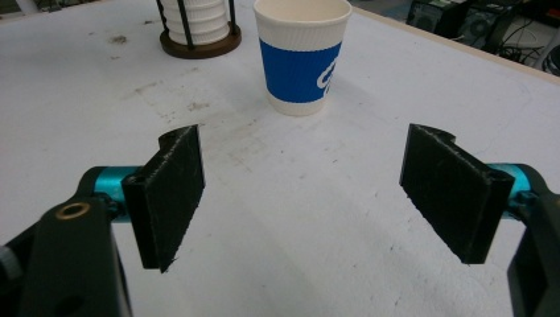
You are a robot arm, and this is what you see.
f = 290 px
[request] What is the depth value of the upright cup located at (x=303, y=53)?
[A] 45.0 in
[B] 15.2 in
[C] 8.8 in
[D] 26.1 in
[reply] [C] 8.8 in
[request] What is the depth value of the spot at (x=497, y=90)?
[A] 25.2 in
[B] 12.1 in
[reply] [B] 12.1 in
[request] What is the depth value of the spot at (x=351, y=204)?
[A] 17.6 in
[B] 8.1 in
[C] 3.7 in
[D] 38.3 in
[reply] [B] 8.1 in
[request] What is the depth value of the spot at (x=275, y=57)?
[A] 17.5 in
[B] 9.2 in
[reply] [B] 9.2 in
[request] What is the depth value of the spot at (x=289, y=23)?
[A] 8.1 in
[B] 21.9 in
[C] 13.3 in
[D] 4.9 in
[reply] [A] 8.1 in
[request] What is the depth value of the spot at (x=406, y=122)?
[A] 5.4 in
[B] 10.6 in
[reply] [B] 10.6 in
